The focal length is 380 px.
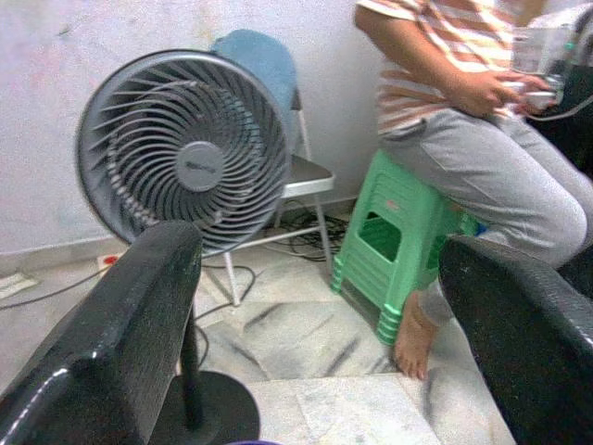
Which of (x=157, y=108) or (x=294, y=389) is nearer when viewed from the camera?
(x=157, y=108)

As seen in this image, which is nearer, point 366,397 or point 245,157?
point 245,157

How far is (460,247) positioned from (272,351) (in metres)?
1.032

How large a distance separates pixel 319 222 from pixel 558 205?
785 millimetres

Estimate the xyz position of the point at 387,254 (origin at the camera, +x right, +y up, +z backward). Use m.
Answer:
(0.270, -0.094, -1.152)

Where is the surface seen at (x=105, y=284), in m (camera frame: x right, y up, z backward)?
(-0.035, -0.011, -0.067)

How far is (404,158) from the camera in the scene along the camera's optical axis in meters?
0.914

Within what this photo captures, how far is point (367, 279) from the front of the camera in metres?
1.136

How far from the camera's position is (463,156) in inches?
31.74

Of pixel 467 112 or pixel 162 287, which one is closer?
pixel 162 287

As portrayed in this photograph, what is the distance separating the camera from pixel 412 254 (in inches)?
39.24

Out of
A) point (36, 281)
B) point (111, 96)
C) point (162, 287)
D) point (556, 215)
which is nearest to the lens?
point (162, 287)

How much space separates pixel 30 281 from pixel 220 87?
3.602 feet

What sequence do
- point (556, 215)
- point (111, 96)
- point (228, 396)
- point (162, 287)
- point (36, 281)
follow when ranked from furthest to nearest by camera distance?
point (36, 281) → point (228, 396) → point (556, 215) → point (111, 96) → point (162, 287)

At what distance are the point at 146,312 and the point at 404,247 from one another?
1.001 meters

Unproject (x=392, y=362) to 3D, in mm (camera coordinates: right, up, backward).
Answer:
(262, -388, -1060)

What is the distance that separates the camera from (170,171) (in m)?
0.453

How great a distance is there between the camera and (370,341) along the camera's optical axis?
3.678 ft

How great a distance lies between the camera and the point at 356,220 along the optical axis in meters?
1.163

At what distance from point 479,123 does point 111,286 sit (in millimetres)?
902

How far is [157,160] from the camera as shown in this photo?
0.440 m

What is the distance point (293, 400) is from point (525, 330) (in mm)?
958

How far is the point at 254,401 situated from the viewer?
897mm
